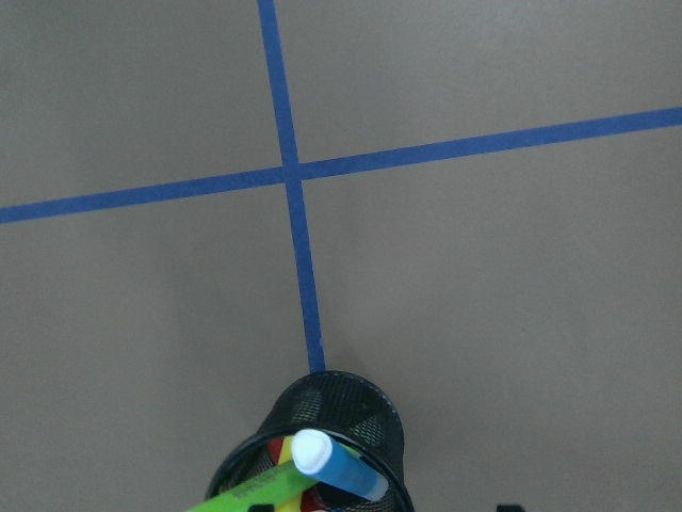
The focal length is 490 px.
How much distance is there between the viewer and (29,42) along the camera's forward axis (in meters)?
0.311

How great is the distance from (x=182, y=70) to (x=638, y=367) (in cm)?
32.1

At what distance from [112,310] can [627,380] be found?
312 mm

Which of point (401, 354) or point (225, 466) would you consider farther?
point (401, 354)

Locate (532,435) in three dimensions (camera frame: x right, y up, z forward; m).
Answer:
(0.112, -0.106, 0.287)

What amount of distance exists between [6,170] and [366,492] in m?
0.293

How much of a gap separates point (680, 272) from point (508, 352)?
105mm

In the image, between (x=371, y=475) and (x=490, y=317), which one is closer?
(x=371, y=475)

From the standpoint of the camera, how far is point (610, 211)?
0.278 metres

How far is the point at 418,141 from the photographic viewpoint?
0.288m

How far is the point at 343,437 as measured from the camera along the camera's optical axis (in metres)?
0.209

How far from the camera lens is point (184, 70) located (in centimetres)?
30.1

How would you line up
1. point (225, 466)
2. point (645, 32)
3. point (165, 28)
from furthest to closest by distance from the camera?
1. point (165, 28)
2. point (645, 32)
3. point (225, 466)

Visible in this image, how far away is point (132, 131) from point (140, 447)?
19.9 centimetres

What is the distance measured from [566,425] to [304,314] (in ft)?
0.545

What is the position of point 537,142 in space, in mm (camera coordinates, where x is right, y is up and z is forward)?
(112, 64, 281)

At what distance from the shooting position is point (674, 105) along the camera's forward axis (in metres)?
0.272

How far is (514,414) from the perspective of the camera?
28.8cm

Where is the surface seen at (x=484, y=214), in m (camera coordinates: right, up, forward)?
(0.083, 0.023, 0.285)

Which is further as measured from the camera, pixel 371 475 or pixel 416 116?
pixel 416 116

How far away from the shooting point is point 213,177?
0.301 m

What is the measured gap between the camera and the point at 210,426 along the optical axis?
307 millimetres

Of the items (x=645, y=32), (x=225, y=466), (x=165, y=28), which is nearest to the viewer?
(x=225, y=466)
